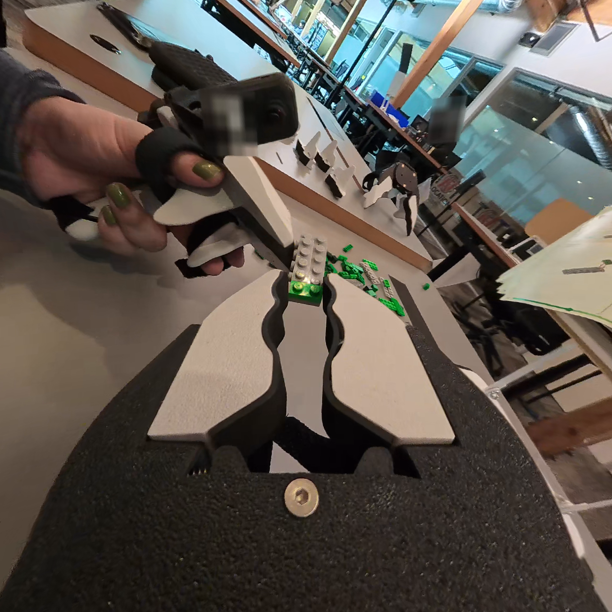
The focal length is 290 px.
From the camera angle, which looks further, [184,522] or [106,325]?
[106,325]

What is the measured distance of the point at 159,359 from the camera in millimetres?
81

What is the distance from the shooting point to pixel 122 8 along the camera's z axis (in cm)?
51.5

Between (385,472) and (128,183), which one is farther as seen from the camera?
(128,183)

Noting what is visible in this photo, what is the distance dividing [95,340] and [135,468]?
15.3 centimetres

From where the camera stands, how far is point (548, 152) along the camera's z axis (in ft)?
12.339

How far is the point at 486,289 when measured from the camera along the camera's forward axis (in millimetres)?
2264

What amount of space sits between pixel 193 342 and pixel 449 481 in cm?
7.2

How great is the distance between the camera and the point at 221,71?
1.573ft

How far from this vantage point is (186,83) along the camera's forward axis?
38.5 cm

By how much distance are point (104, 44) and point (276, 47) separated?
229.2 centimetres

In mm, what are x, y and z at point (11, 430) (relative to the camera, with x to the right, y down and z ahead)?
(-134, 56, 133)

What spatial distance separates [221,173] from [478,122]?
627.3cm

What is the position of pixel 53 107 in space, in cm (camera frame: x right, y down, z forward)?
(-13.3, -10.5, 14.8)

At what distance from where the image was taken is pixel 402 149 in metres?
3.313

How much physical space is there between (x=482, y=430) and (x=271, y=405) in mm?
48

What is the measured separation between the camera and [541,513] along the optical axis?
0.173 feet

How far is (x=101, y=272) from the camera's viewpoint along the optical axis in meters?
0.206

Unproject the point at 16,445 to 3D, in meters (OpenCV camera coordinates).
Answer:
(-0.130, 0.062, 0.131)

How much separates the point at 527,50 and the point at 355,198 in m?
6.065

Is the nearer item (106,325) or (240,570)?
(240,570)
